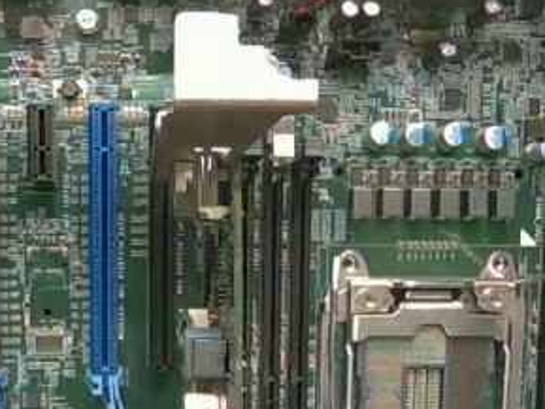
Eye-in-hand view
distance from camera to point x=115, y=287, in metres?
Approximately 0.248 m.
What's the depth to point x=17, y=313, in metres?
Roughly 0.242 m from the viewpoint.
How far into the scene is the empty CPU socket at x=423, y=389, counting from the camera, in metres?
Maybe 0.271 m.
